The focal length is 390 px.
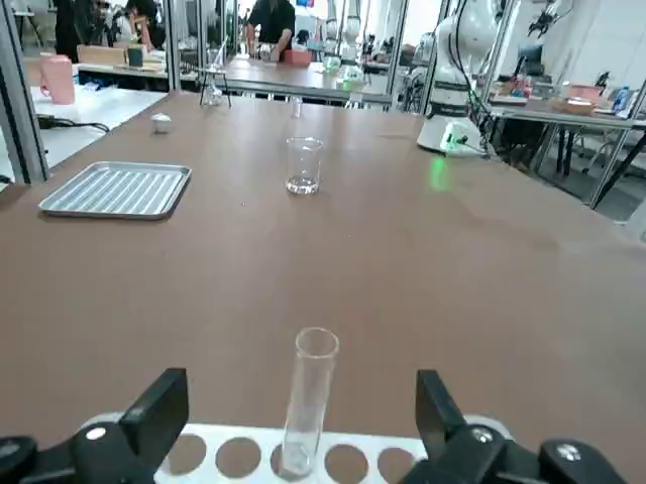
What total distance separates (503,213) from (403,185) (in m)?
0.229

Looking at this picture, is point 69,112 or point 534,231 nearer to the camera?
point 534,231

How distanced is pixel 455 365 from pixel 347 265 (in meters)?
0.214

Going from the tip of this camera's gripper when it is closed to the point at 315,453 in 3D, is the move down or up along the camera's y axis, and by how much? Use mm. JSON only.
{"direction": "down", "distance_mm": 53}

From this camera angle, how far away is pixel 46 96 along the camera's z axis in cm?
141.9

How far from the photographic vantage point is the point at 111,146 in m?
0.952

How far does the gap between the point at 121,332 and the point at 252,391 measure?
0.520 ft

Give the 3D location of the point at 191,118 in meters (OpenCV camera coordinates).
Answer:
(-0.450, -0.436, 1.316)

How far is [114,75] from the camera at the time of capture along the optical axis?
2.309 meters

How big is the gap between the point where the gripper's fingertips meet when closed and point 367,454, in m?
0.088

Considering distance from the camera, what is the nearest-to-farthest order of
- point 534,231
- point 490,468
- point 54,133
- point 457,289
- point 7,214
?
point 490,468 < point 457,289 < point 7,214 < point 534,231 < point 54,133

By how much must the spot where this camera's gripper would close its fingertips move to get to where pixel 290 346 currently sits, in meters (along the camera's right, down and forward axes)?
(-0.028, 0.054, 0.259)

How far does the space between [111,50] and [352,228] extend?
2.451 meters

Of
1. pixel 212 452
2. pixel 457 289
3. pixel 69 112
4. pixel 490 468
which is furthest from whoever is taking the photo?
pixel 69 112

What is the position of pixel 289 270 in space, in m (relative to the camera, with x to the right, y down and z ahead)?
(-0.049, 0.032, 0.545)

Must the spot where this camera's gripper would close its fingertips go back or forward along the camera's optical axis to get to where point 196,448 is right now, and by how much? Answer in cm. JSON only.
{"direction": "forward", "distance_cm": 4.9}

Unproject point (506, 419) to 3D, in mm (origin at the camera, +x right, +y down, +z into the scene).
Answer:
(168, 160, 360)

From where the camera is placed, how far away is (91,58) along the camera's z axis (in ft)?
7.826

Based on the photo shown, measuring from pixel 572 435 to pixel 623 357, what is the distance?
167 millimetres

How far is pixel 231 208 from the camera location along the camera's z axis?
2.315 ft

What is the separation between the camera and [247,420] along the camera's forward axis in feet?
1.083

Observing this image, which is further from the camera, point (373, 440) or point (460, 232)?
point (460, 232)

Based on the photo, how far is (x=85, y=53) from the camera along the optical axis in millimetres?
2374

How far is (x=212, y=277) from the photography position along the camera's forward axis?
510mm

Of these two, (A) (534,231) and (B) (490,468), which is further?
(A) (534,231)

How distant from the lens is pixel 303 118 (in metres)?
1.502

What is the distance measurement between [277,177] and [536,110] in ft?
8.492
